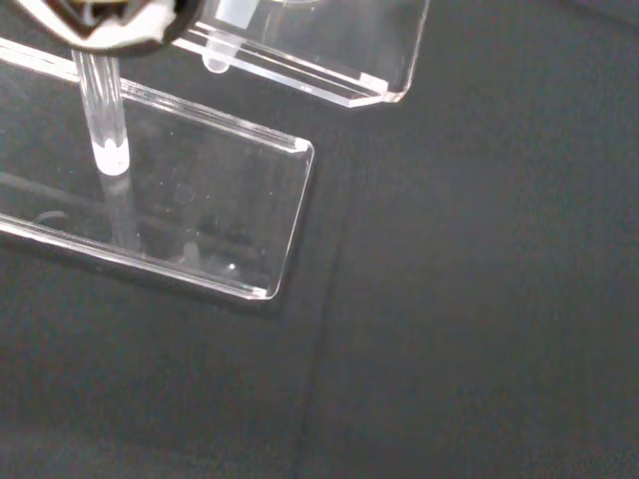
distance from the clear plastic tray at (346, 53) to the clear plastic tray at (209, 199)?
19.0cm
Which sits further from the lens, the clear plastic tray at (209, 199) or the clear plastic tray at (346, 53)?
The clear plastic tray at (209, 199)
